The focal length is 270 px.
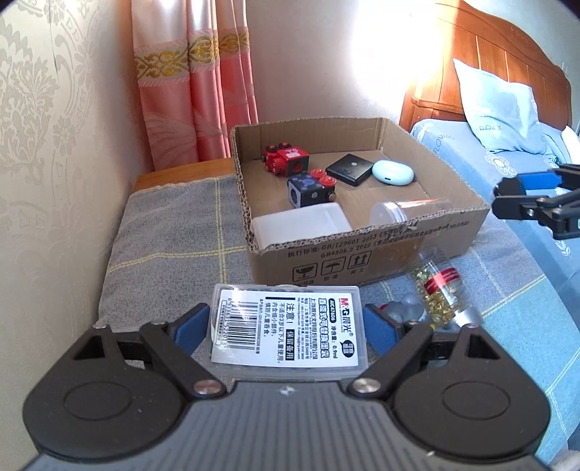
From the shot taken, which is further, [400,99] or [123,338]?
[400,99]

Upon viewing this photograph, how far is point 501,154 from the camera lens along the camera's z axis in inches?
30.44

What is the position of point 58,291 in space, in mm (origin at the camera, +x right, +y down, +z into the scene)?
(-208, 44, 178)

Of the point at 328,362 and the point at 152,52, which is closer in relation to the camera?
the point at 328,362

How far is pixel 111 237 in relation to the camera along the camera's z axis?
0.31 m

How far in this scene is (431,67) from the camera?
2.573ft

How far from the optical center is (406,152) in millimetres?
357

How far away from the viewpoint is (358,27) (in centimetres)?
79.1

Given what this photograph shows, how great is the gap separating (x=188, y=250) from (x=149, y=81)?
32.7cm

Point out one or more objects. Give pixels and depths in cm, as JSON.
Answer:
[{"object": "grey checked blanket", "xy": [169, 231], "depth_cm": 29.4}, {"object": "open brown cardboard box", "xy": [366, 257], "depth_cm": 22.0}, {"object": "white barcode label", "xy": [286, 331], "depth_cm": 13.1}]

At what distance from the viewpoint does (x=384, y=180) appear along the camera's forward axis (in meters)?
0.34

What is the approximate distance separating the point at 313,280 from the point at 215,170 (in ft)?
0.86

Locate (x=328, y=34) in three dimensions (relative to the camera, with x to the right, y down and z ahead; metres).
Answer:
(0.161, -0.807, 0.804)

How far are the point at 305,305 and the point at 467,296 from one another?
158 mm

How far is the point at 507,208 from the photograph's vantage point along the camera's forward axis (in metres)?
0.15

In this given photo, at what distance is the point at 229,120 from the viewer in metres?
0.64

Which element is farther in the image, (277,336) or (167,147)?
(167,147)

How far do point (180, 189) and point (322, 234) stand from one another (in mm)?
226
